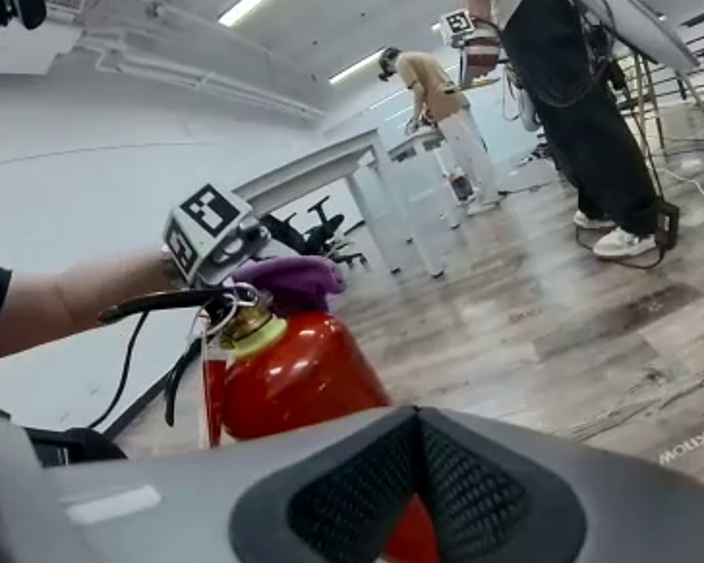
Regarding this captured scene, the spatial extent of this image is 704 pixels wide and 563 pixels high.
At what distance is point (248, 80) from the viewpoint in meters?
3.948

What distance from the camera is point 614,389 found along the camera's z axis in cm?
36.1

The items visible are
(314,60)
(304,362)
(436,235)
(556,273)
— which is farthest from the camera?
(314,60)

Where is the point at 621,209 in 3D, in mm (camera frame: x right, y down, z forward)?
(740, -201, 578)

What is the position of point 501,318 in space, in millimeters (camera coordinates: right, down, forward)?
(425, 111, 759)

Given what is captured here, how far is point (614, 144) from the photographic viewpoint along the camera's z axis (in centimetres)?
51.7

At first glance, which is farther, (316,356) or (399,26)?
(399,26)

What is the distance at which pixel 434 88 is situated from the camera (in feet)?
5.847

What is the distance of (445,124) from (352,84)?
4271 mm

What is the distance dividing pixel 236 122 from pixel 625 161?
4.767m

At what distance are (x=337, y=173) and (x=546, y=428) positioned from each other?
3.801ft

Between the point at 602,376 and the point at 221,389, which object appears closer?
the point at 221,389

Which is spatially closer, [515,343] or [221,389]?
[221,389]

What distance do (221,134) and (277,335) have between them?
441.4 centimetres

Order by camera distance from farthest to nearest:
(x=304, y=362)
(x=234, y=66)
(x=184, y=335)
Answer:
1. (x=234, y=66)
2. (x=184, y=335)
3. (x=304, y=362)

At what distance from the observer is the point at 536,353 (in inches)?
22.16

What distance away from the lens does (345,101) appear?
17.584 ft

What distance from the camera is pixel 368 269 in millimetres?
2243

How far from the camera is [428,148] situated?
7.266 feet

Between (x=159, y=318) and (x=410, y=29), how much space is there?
5784mm

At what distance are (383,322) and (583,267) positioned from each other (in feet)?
2.553

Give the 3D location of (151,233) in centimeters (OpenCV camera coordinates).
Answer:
(-186.5, -42.0, 254.9)

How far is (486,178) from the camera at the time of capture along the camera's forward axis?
198.2cm
